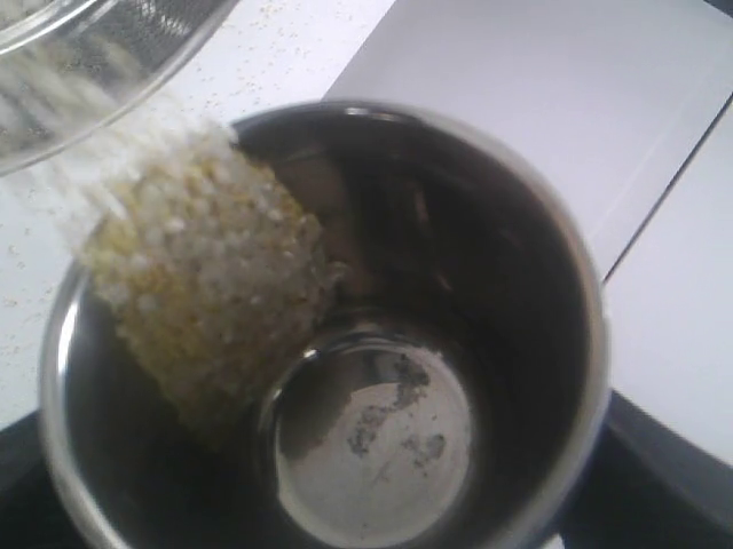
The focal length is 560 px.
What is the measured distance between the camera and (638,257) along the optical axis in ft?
2.942

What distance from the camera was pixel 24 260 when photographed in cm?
28.4

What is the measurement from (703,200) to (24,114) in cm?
96.3

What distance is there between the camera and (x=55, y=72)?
184 mm

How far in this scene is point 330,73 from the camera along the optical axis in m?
0.461

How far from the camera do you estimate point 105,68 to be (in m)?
0.191

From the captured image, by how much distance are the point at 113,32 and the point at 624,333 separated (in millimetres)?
868

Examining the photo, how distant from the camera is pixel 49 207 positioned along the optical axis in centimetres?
27.7

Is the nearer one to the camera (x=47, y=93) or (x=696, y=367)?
(x=47, y=93)

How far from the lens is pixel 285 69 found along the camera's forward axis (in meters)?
0.392

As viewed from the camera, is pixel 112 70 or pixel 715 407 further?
pixel 715 407

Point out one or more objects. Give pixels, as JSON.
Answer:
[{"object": "small steel cup", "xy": [378, 445]}]

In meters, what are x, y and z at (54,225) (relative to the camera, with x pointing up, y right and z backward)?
(0.013, -0.157, -0.287)

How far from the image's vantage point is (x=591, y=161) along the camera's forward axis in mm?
925

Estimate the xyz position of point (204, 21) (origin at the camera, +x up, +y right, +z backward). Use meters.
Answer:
(0.081, -0.056, -0.199)

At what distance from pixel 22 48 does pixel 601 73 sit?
3.080 ft

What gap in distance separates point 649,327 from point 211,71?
2.623ft

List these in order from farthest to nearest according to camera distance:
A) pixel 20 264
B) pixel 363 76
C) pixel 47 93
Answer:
pixel 363 76 > pixel 20 264 > pixel 47 93
